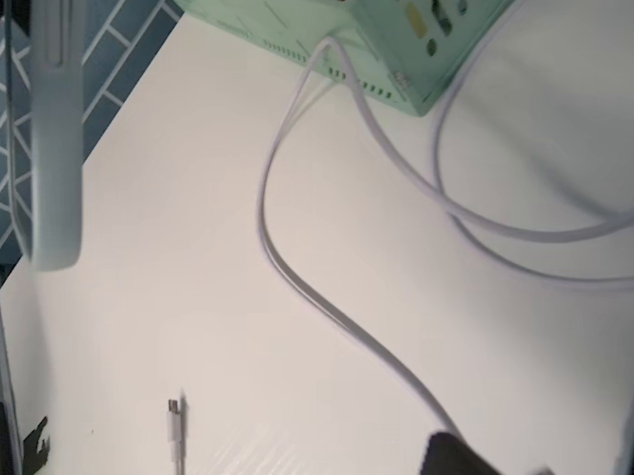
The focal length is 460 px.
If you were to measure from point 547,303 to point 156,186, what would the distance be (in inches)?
11.51

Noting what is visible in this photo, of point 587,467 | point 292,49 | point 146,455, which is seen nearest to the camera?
point 587,467

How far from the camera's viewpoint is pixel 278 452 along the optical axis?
10.05 inches

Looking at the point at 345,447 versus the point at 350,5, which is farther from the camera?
the point at 345,447

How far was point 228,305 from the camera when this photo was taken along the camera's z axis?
30.4 cm

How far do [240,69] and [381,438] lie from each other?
28.1cm

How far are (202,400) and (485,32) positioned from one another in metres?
0.256

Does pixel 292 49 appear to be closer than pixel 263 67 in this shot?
Yes

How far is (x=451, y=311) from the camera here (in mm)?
240

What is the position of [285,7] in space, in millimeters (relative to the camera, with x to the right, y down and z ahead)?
(-18, -122, 259)

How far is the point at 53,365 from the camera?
38.0 cm

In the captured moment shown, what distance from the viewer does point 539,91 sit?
256 mm

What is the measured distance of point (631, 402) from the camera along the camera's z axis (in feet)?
0.664

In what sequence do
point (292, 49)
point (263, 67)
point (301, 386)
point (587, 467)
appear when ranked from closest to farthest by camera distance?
1. point (587, 467)
2. point (301, 386)
3. point (292, 49)
4. point (263, 67)

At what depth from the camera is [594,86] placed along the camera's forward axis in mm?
246

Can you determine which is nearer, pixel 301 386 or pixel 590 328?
pixel 590 328

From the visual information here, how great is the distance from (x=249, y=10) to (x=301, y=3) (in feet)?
0.287

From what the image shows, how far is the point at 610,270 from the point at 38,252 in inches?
8.34

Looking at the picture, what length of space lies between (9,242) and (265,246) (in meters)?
0.422

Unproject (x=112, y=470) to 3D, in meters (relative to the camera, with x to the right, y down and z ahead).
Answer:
(-0.140, 0.150, 0.305)

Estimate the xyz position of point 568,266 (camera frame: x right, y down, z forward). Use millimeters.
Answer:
(96, 9, 225)

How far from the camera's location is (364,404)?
0.798 feet

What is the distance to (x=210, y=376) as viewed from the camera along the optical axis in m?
0.292
